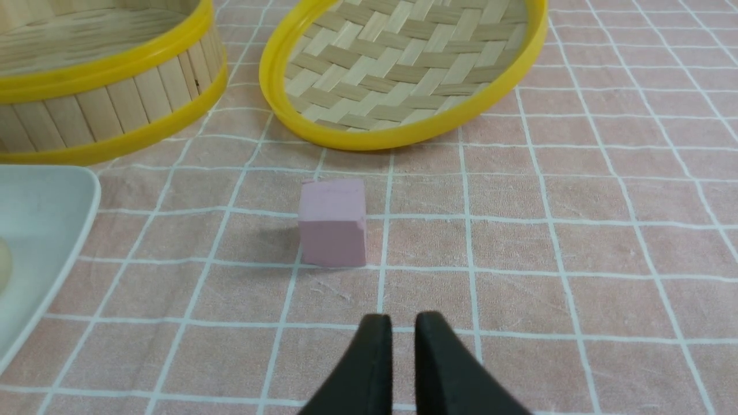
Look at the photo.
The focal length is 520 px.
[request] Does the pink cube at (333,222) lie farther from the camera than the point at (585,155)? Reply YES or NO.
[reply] NO
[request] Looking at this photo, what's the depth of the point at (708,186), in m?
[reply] 0.333
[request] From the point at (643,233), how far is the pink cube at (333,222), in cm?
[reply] 18.0
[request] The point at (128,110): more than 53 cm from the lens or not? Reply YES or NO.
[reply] NO
